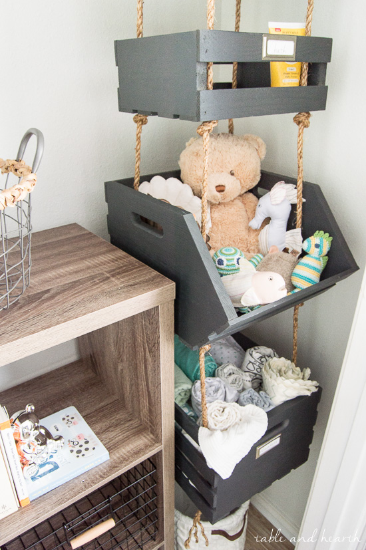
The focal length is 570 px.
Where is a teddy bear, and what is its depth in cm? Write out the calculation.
Pixel: (227, 187)
Endpoints: (217, 134), (245, 256)
Size in the image = sqrt((245 - 217)^2 + (256 - 134)^2) = 125 px
Actual size ≈ 27.2 cm
Distance from the camera = focal length * actual size / size in the image = 570 * 27.2 / 125 = 124.0 cm
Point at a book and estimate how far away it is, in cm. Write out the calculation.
Pixel: (70, 452)
Endpoints: (33, 499), (84, 420)
Size in the image = sqrt((84 - 33)^2 + (499 - 420)^2) = 94 px
Actual size ≈ 18.1 cm
Distance from the camera = focal length * actual size / size in the image = 570 * 18.1 / 94 = 109.8 cm
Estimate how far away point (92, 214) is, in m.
1.312
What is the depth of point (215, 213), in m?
1.254
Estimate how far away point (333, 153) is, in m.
1.228
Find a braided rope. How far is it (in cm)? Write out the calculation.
Pixel: (138, 149)
Endpoints: (136, 189), (140, 114)
Size in the image = sqrt((140 - 136)^2 + (189 - 114)^2) = 75 px
Actual size ≈ 14.4 cm
Distance from the camera = focal length * actual size / size in the image = 570 * 14.4 / 75 = 109.4 cm
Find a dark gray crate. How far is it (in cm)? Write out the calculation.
Pixel: (197, 261)
Endpoints: (111, 241), (351, 273)
Size in the image = sqrt((351 - 111)^2 + (273 - 241)^2) = 242 px
Actual size ≈ 44.0 cm
Distance from the camera = focal length * actual size / size in the image = 570 * 44.0 / 242 = 103.6 cm
